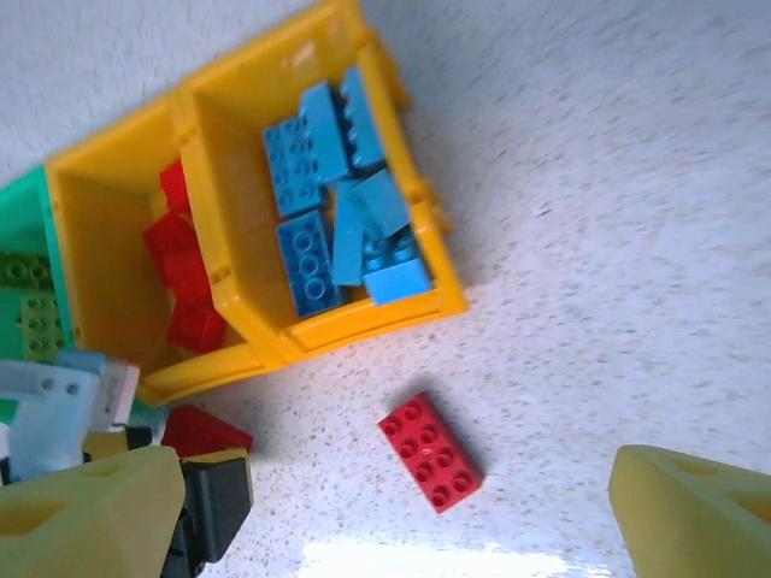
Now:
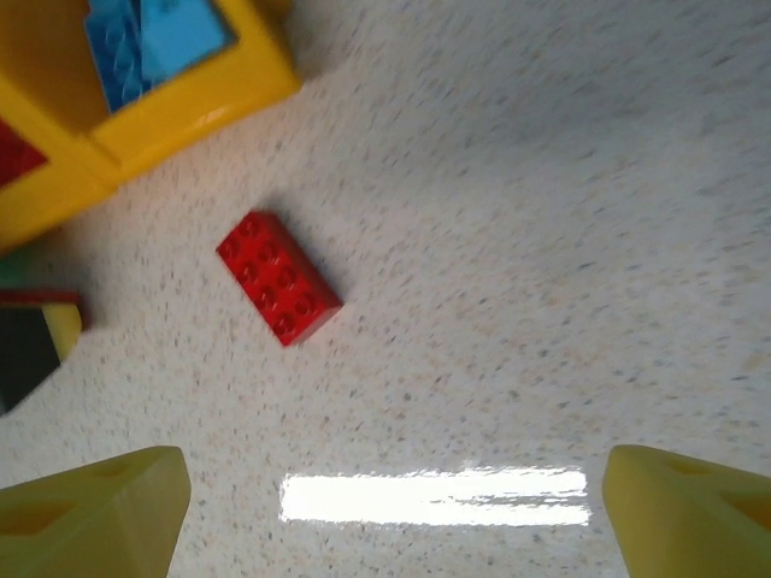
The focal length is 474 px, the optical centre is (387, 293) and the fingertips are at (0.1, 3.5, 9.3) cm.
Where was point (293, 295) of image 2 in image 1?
[450, 473]
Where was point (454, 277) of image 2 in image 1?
[586, 466]
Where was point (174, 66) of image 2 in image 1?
[381, 302]
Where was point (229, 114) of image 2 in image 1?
[409, 326]
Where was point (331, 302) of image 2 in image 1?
[479, 478]
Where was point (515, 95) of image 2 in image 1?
[642, 329]
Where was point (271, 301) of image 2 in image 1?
[429, 475]
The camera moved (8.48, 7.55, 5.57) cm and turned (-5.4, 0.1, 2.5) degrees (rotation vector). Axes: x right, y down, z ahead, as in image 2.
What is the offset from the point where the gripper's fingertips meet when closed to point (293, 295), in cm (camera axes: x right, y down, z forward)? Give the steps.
Same point in image 1: (450, 473)
Lens distortion: small
Corrected for the turn = (450, 473) rotated by (5.4, -0.1, -2.5) degrees = (454, 421)
Shift in x = 454 − 293 = 161 px
Pixels from centre = 454 − 387 = 67 px
Depth = (focal length × move right − pixels from centre × move ahead) ÷ shift = (474 × 8.48 − 67 × 5.57) ÷ 161 = (4019.52 − 373.19) ÷ 161 = 3646.33 ÷ 161 = 22.6 cm
Right of the camera = (x − centre x) × depth ÷ focal length = (293 − 387) × 22.6 ÷ 474 = -4.5 cm
Down from the camera = (y − centre y) × depth ÷ focal length = (295 − 293) × 22.6 ÷ 474 = 0.1 cm
From the fingertips = (right, down, depth) − fingertips = (-4.5, 0.1, 22.6) − (0.1, 3.5, 9.3) = (-4.6, -3.4, 13.3) cm
Between the fingers? no
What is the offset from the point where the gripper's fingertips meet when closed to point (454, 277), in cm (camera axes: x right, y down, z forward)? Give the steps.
Same point in image 1: (586, 466)
Lens distortion: small
Corrected for the turn = (586, 466) rotated by (5.4, -0.1, -2.5) degrees = (586, 408)
Shift in x = 586 − 454 = 132 px
Pixels from centre = 586 − 387 = 199 px
Depth = (focal length × move right − pixels from centre × move ahead) ÷ shift = (474 × 8.48 − 199 × 5.57) ÷ 132 = (4019.52 − 1108.43) ÷ 132 = 2911.09 ÷ 132 = 22.1 cm
Right of the camera = (x − centre x) × depth ÷ focal length = (454 − 387) × 22.1 ÷ 474 = 3.1 cm
Down from the camera = (y − centre y) × depth ÷ focal length = (277 − 293) × 22.1 ÷ 474 = -0.7 cm
From the fingertips = (right, down, depth) − fingertips = (3.1, -0.7, 22.1) − (0.1, 3.5, 9.3) = (3.0, -4.2, 12.8) cm
Between the fingers? no
